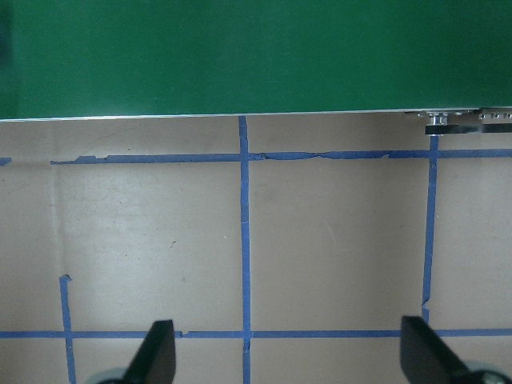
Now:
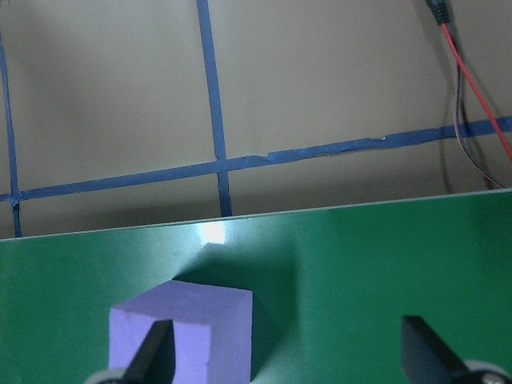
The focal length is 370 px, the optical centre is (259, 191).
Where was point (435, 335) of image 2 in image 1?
on the gripper
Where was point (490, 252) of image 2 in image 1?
out of view
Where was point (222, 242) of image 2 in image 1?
out of view
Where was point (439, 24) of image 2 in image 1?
out of view
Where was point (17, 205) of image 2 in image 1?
out of view
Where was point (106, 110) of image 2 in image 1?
out of view
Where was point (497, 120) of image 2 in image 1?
out of view
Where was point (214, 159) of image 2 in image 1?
out of view
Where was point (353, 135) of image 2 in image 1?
out of view
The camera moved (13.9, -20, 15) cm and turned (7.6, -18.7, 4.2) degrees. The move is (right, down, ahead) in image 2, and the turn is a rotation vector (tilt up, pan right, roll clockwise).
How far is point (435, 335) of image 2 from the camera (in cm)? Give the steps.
Same point in image 1: it moves with the camera, so can't triangulate
Estimated depth: about 12.8 cm
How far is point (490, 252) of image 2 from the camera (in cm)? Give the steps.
Same point in image 1: out of view, so can't triangulate
Estimated depth: about 18.6 cm
